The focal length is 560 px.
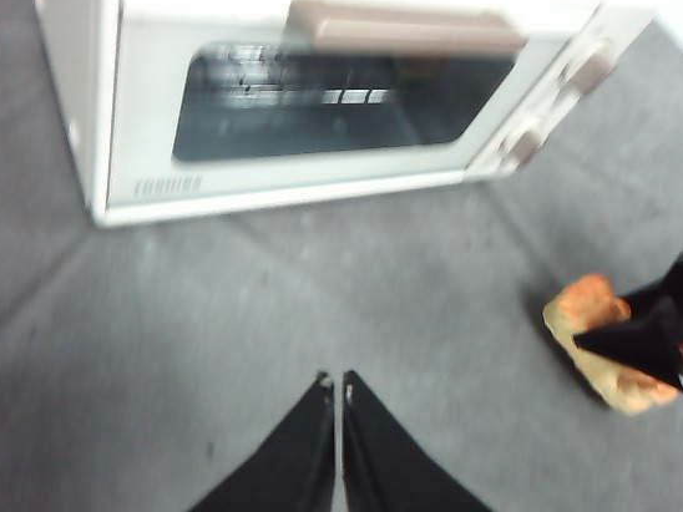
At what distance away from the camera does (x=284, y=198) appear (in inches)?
15.73

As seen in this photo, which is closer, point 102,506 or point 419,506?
point 419,506

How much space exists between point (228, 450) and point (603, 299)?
299mm

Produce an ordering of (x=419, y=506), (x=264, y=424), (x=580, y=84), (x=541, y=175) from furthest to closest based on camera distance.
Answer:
(x=541, y=175) > (x=580, y=84) > (x=264, y=424) > (x=419, y=506)

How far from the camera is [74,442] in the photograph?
0.977 ft

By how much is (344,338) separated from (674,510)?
276 mm

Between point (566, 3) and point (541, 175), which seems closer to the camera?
point (566, 3)

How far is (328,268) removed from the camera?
420mm

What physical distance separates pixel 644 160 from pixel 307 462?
0.72 meters

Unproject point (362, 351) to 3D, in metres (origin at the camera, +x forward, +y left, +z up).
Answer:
(0.392, -0.014, -0.067)

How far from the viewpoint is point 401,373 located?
0.39 m

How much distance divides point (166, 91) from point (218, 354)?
16.4cm

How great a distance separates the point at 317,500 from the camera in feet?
0.28

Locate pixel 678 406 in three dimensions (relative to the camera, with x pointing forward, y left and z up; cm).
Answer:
(47.6, -28.1, -12.6)

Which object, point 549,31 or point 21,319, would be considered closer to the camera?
point 21,319

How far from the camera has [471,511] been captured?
0.07 metres

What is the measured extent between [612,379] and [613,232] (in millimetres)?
215

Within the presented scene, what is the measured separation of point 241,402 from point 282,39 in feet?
0.68

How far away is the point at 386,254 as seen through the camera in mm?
449

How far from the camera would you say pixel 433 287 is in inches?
17.64

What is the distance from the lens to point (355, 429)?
9.3 centimetres

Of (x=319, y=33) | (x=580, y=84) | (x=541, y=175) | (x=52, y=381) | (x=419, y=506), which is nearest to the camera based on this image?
(x=419, y=506)

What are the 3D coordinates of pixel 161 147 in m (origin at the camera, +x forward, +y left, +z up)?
(0.297, 0.094, 0.057)
